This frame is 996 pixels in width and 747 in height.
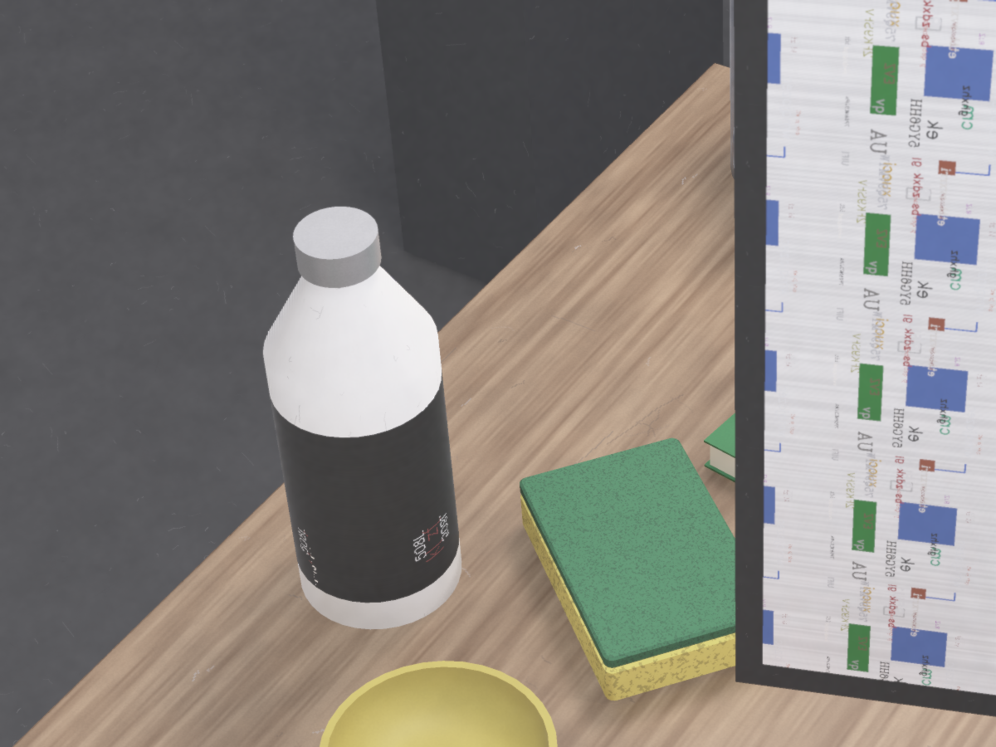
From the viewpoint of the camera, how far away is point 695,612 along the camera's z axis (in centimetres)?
93.5

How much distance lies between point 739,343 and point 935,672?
0.470 ft

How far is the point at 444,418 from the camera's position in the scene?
3.075 ft

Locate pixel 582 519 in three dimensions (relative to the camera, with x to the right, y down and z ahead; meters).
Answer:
(0.033, 0.057, 0.975)

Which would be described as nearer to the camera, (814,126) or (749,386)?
(814,126)

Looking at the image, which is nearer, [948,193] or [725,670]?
[948,193]

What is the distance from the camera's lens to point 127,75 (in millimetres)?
2731

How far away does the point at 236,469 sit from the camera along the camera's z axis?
7.375 feet

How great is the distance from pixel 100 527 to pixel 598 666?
132.4cm

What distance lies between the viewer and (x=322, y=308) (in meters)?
0.89

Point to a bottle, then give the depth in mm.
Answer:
(362, 432), 905 mm

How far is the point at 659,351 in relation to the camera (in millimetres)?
1085

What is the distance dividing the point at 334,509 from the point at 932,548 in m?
0.26

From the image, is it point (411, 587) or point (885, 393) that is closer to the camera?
point (885, 393)

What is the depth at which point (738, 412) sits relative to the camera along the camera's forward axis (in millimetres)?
741

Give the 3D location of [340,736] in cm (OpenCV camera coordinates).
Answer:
(-5.7, 13.2, 91.1)

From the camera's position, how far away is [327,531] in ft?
3.09

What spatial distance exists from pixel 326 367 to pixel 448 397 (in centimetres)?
18.4
